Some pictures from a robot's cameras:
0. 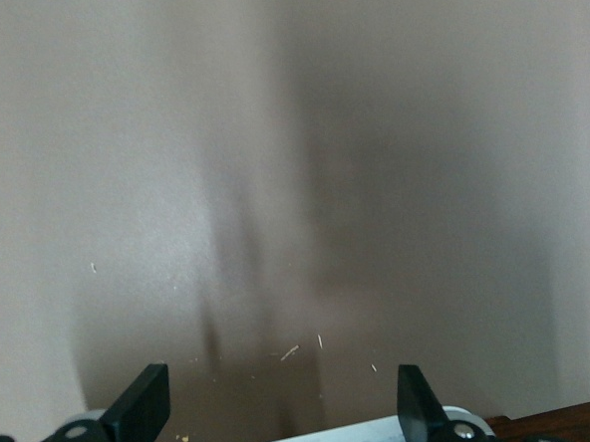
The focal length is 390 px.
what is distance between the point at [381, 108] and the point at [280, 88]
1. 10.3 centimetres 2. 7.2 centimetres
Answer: 2.
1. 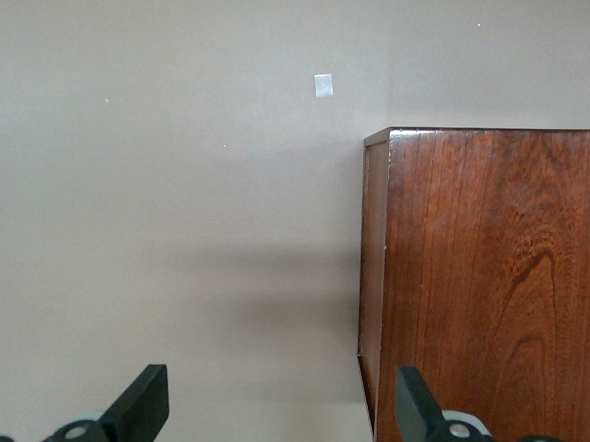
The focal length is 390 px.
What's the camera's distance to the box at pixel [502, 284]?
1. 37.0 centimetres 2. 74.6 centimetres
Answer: 1.
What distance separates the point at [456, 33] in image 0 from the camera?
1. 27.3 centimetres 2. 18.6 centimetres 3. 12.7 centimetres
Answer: 1.
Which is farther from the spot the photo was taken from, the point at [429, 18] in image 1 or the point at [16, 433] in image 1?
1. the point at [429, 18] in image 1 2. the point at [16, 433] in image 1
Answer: 2.
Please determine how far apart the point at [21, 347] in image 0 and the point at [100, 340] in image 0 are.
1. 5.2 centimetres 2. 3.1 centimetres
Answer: 1.
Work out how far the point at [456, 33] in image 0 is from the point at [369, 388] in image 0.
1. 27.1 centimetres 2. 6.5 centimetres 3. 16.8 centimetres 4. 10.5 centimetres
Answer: 1.
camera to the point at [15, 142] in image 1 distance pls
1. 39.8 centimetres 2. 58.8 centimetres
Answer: 2.
